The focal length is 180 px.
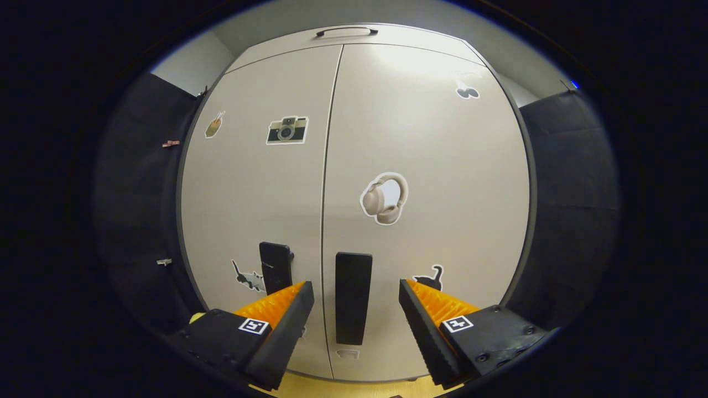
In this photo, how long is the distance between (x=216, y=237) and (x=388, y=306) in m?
0.250

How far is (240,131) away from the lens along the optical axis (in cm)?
18.1

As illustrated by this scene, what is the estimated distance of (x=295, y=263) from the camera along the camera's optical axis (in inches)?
7.05

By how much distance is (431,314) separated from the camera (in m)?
0.080

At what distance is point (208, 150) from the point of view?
0.185m

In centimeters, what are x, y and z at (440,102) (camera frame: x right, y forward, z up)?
(10.0, 15.9, 13.5)

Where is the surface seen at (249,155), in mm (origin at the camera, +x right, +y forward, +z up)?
(-128, 180, 66)

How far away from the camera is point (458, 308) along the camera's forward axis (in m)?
0.078

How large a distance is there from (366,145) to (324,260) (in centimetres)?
14.2

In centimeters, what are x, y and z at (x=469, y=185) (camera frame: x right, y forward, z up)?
(12.3, 16.1, 2.2)

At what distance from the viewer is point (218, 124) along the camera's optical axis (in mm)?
183

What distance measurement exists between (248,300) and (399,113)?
348 millimetres

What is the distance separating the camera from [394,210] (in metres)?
0.169

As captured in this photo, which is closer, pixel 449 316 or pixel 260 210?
pixel 449 316

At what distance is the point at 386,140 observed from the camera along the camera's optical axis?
0.548 ft

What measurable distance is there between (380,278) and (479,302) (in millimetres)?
157

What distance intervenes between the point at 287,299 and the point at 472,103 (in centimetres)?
30.7

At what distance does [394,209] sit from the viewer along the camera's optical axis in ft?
0.553

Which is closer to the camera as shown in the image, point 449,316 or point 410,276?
point 449,316

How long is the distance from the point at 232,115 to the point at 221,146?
0.055m

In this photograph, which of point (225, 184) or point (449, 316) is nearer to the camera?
point (449, 316)
